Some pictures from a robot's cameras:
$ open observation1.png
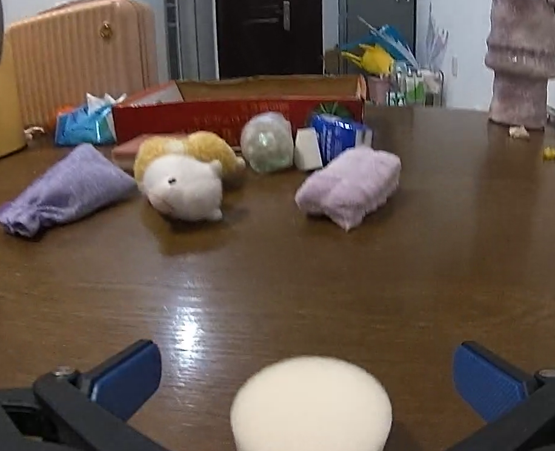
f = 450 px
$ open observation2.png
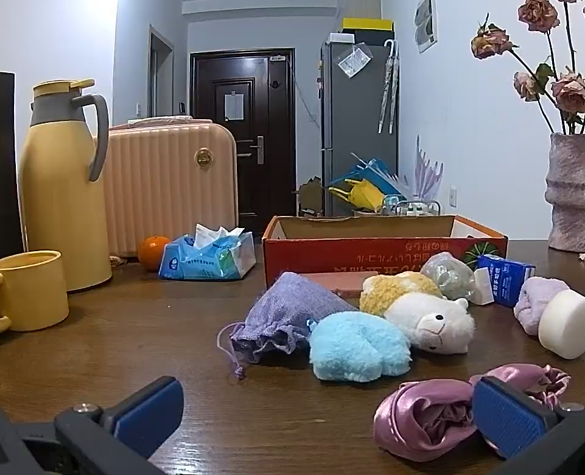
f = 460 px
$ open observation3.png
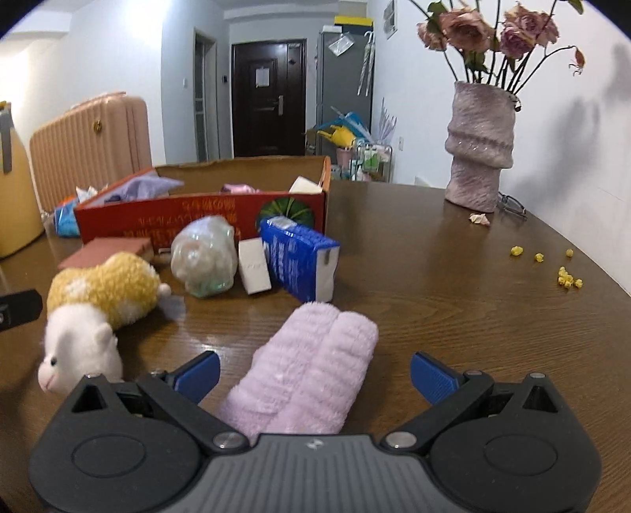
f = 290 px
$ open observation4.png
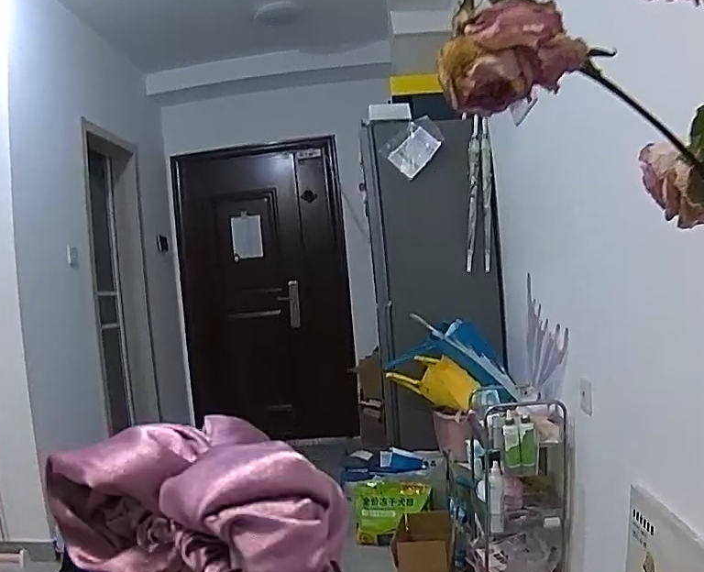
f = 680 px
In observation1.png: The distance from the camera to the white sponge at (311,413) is fifteen centimetres.
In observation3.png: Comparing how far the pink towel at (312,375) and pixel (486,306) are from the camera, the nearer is the pink towel at (312,375).
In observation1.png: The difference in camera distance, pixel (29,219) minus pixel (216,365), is fourteen centimetres.
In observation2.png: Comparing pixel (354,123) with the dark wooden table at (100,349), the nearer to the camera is the dark wooden table at (100,349).
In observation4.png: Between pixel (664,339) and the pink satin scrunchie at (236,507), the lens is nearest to the pink satin scrunchie at (236,507).
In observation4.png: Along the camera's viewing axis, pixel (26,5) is two hundred seventy-seven centimetres out.
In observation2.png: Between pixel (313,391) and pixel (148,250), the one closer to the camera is pixel (313,391).
